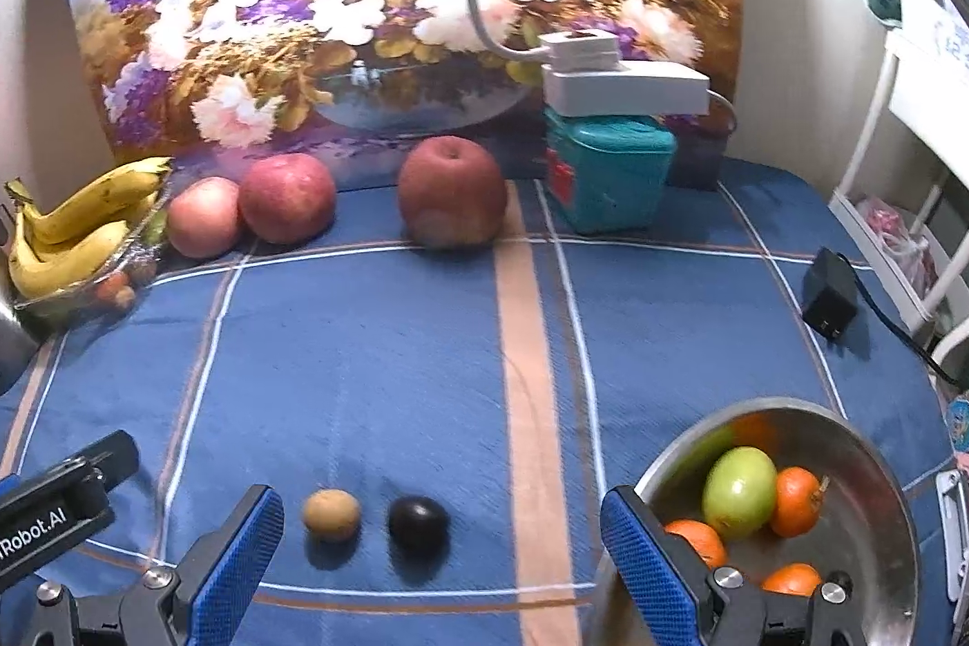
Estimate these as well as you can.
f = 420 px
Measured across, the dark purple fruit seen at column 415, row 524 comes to 1.0 inches.
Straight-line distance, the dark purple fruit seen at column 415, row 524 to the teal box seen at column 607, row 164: 9.5 inches.
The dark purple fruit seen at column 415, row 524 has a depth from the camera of 6.8 inches.
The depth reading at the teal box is 9.3 inches.
